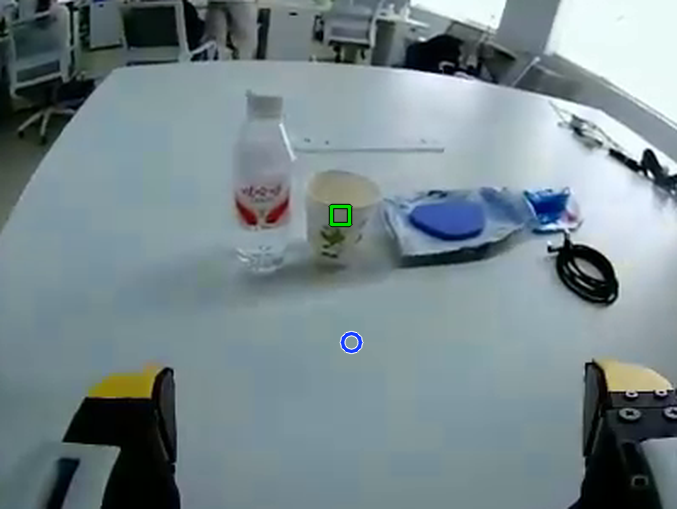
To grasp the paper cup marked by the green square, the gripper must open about 6.6 centimetres.
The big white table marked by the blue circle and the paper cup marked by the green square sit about 11.6 centimetres from each other.
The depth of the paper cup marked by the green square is 33.3 centimetres.
